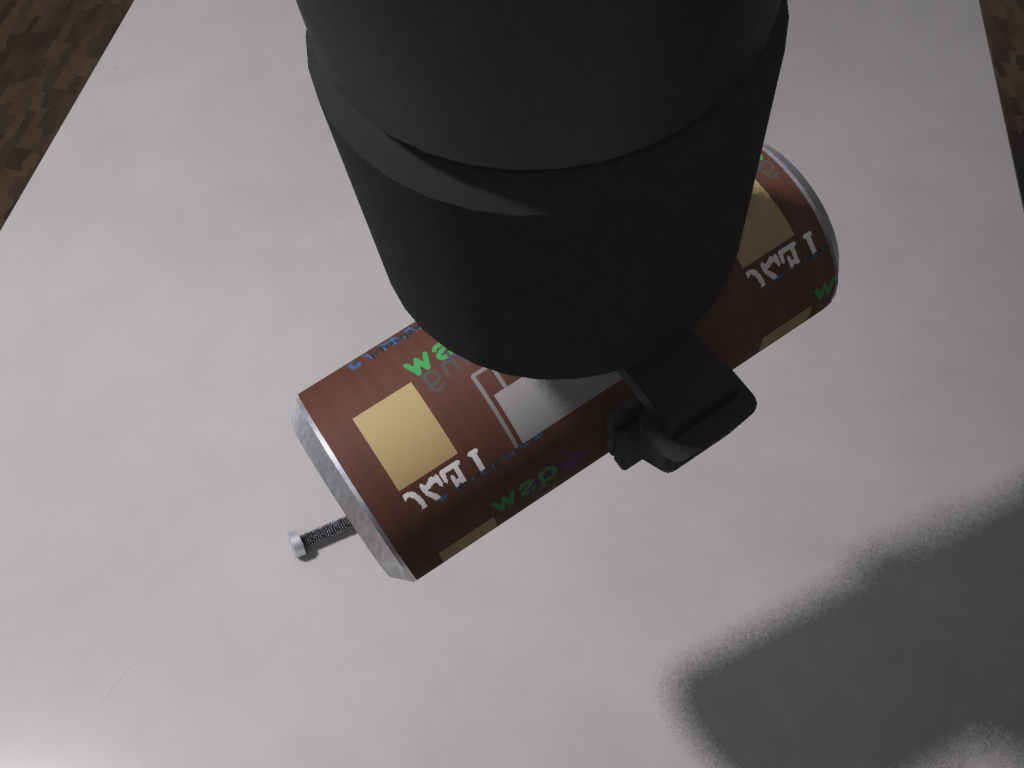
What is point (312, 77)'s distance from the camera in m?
0.148

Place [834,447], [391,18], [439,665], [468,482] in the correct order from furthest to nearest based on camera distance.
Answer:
[834,447], [439,665], [468,482], [391,18]

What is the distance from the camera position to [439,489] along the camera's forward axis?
0.225 meters

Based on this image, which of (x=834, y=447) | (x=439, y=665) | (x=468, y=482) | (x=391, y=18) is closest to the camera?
(x=391, y=18)

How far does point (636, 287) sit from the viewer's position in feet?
0.519

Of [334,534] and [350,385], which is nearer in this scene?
[350,385]

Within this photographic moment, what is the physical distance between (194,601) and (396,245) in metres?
0.297

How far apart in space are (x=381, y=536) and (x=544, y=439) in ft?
0.138

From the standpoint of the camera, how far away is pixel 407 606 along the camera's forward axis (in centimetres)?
41.8

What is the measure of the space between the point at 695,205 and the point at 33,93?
5.392 ft

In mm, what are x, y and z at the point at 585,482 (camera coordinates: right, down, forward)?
(33, 44, 456)

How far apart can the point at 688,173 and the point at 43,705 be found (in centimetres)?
35.6

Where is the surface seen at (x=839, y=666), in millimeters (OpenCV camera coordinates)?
(133, 115, 414)

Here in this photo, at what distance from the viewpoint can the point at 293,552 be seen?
0.424 meters

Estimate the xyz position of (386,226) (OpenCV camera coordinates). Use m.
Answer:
(-0.019, -0.024, 0.158)

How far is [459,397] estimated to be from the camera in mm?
225

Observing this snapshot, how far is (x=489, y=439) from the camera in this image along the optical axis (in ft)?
0.741

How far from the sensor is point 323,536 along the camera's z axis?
428 mm

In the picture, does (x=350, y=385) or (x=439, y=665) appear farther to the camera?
(x=439, y=665)

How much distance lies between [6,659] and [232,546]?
9.4cm

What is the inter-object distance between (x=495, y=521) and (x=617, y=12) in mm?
152

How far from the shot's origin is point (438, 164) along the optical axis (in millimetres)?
136
